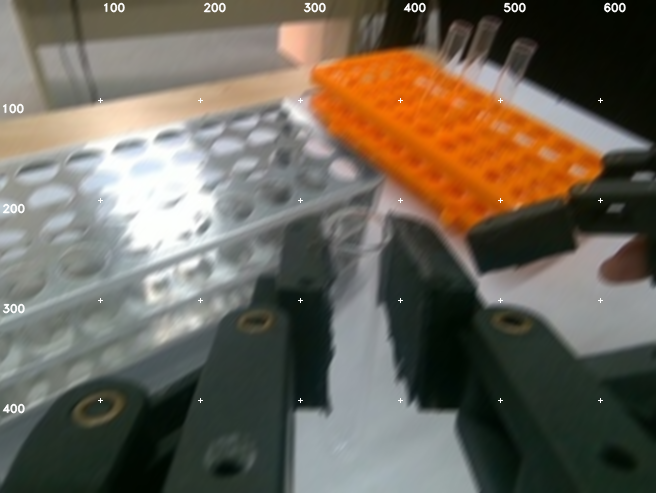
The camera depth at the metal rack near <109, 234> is 18.8cm.
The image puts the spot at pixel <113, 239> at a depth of 18.7cm.
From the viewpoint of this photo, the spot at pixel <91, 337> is 18.8cm away.
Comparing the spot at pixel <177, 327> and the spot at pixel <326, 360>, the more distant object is the spot at pixel <177, 327>.
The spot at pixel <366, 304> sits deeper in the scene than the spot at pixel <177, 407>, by 4.8cm.
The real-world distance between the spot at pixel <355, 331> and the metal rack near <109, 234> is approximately 12.7cm.
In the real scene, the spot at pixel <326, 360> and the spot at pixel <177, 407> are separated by 2.9cm, point to point.
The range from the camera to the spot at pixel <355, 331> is 11.8cm.
